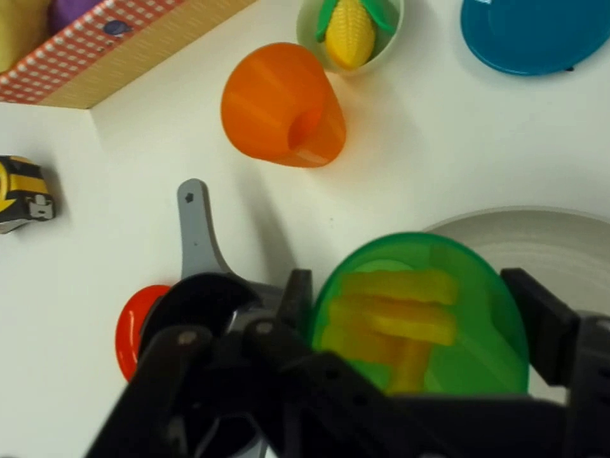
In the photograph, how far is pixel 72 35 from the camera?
35.7 centimetres

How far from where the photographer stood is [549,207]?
27.3cm

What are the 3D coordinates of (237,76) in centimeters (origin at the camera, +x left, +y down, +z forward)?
(4.5, -10.4, 31.8)

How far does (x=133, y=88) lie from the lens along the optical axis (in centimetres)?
45.3

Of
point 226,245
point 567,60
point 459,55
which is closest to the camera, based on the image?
point 567,60

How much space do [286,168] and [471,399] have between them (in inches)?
11.80

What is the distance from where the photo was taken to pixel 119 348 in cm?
38.9

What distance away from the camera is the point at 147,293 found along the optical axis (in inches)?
15.43

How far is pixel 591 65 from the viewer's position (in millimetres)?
299

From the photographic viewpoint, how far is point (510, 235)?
0.289 meters

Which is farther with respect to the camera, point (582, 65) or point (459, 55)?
point (459, 55)

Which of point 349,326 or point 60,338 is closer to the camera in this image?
point 349,326

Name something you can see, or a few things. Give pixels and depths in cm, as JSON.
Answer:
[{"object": "corn bowl", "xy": [350, 38], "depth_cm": 31.6}, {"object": "plate", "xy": [579, 248], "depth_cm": 27.3}, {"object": "fruit basket", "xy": [96, 70], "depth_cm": 41.2}, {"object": "orange cup", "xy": [280, 105], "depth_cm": 33.4}]

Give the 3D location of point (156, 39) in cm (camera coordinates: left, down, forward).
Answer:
(12.7, -16.2, 40.4)

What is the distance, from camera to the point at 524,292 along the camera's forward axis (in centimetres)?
14.1

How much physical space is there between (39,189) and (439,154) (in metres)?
0.384

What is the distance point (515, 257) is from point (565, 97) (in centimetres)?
11.2

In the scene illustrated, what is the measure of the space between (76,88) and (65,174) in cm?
9.9
